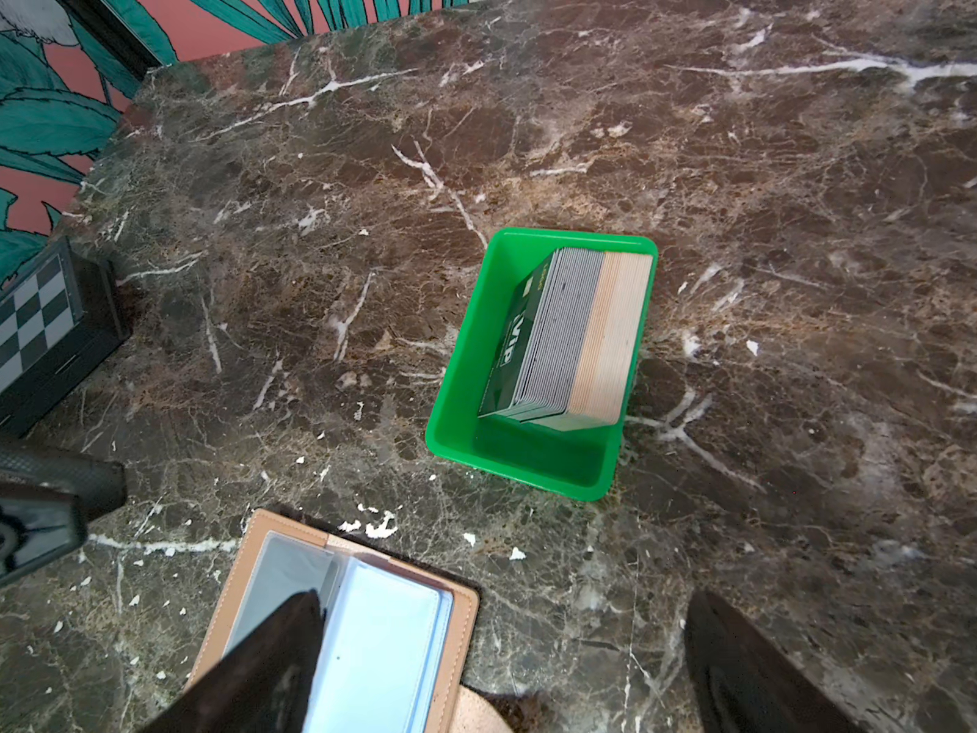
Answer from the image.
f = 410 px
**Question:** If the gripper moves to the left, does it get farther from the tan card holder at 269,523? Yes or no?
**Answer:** no

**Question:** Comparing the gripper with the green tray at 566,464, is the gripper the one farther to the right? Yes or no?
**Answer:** no

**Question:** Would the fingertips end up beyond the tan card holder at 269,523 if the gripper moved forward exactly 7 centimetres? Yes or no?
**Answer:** no

